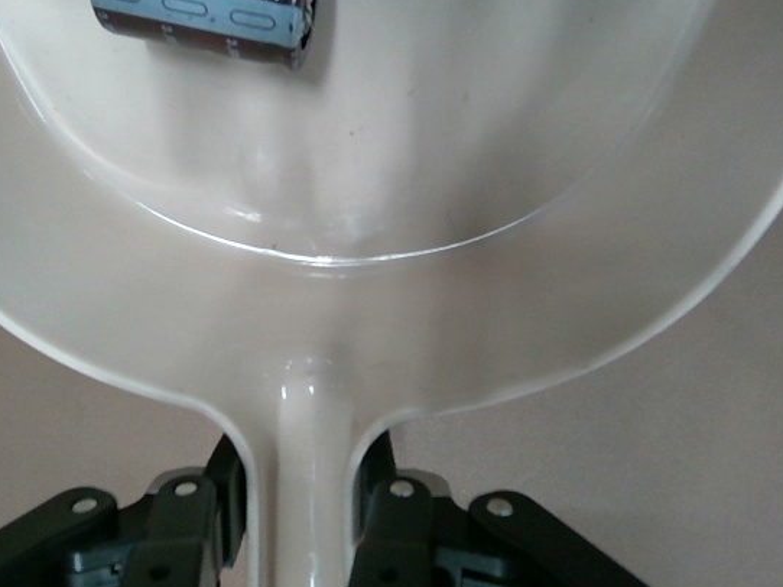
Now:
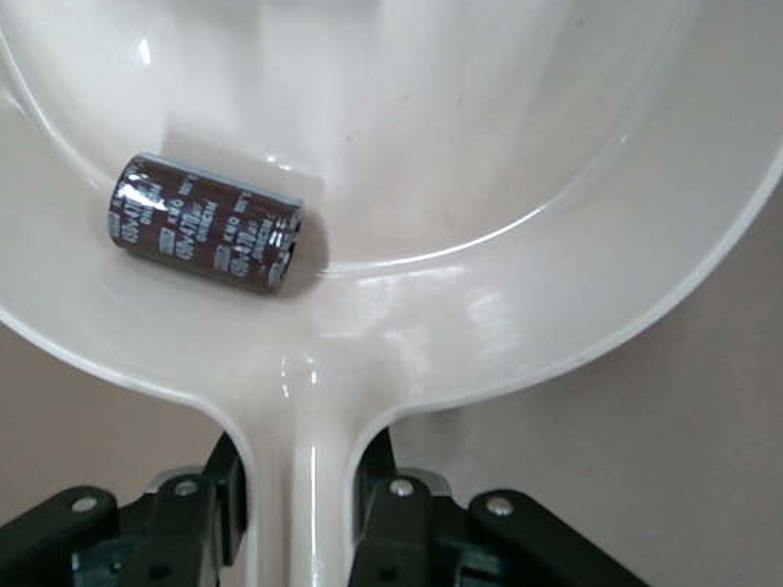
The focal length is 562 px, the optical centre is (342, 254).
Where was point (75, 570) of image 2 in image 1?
on the gripper
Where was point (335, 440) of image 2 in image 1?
moved
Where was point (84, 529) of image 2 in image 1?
on the gripper
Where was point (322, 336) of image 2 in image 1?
moved
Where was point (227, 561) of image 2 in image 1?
on the gripper
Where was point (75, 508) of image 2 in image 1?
on the gripper
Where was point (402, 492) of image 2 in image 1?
on the gripper
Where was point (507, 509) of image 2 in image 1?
on the gripper
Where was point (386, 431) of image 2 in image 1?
on the gripper
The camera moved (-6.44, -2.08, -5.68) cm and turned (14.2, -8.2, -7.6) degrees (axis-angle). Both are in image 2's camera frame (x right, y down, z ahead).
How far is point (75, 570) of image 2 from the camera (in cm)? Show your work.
In image 1: it moves with the camera, so can't triangulate
Estimated depth: about 10.4 cm
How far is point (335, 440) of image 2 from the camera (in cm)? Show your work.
In image 1: it moved, so can't triangulate
Estimated depth: about 13.3 cm
